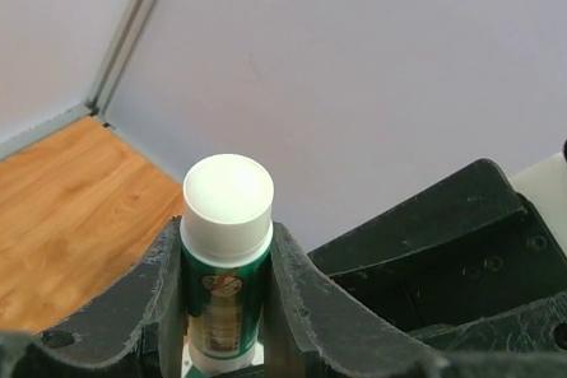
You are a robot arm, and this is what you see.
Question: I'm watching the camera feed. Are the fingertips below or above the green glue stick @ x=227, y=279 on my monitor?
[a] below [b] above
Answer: [b] above

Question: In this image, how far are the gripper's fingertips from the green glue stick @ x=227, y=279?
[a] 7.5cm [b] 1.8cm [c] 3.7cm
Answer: [c] 3.7cm

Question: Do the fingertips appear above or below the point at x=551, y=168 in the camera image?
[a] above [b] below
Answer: [b] below

